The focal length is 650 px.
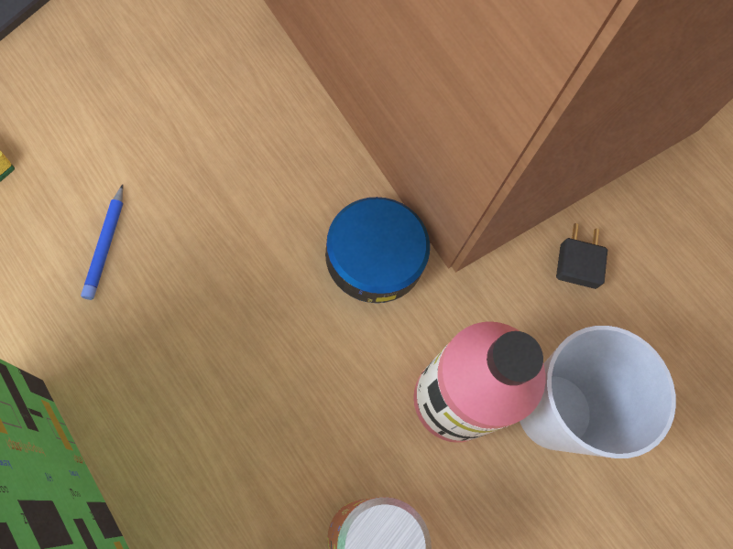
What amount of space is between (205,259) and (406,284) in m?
0.169

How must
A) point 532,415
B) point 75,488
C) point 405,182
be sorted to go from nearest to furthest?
point 75,488
point 532,415
point 405,182

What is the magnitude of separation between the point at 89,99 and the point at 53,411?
0.280 meters

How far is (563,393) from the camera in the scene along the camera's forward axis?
1.756 feet

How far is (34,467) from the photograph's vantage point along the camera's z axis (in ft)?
1.236

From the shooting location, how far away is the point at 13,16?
1.952 ft

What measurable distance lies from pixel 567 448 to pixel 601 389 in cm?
7.4

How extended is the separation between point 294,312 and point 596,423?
257 mm

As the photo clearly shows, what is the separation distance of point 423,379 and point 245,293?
0.540 feet

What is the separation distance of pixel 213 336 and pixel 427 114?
9.49 inches

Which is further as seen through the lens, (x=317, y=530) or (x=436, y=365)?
(x=317, y=530)

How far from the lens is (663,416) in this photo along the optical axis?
440 mm

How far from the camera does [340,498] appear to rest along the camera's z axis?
19.49 inches

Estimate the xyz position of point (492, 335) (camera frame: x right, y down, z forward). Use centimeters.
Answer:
(7.9, 3.8, 41.1)

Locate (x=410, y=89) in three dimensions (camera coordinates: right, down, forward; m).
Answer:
(0.031, -0.131, 0.463)

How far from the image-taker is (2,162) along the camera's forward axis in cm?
53.9

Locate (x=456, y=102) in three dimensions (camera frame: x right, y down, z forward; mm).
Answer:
(58, -110, 417)

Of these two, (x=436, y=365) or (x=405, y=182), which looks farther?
(x=405, y=182)

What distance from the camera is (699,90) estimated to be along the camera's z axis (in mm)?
479

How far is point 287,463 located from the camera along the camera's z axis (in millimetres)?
500

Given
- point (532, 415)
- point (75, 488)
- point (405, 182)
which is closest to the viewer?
point (75, 488)

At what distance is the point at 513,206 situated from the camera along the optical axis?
466 mm

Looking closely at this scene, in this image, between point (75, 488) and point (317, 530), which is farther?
point (317, 530)
